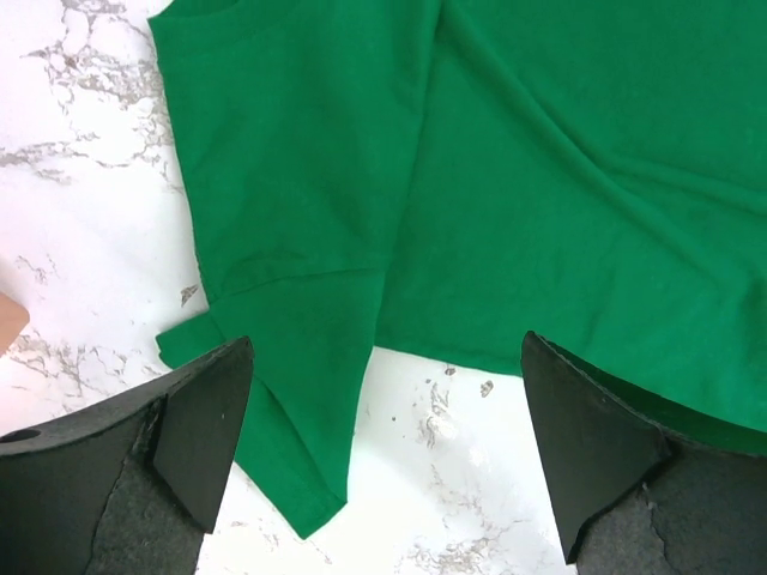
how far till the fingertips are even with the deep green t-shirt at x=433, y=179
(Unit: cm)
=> Close to 13.7 centimetres.
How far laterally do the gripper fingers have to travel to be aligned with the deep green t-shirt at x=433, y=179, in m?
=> 0.026 metres right or so.
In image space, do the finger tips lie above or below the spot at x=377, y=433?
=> The finger tips appear above the spot at x=377, y=433 in the image.
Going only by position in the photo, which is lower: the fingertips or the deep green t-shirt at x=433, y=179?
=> The fingertips are lower in the photo.
